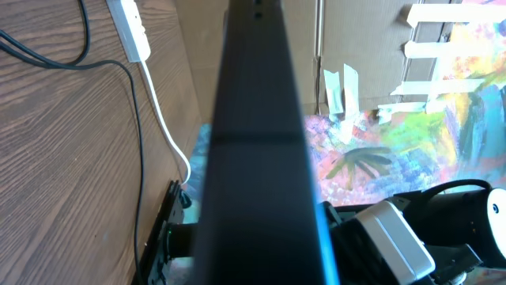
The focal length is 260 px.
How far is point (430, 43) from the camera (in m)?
0.847
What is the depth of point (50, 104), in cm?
28.1
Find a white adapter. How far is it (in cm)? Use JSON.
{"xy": [132, 24], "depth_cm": 43.1}
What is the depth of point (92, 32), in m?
0.361
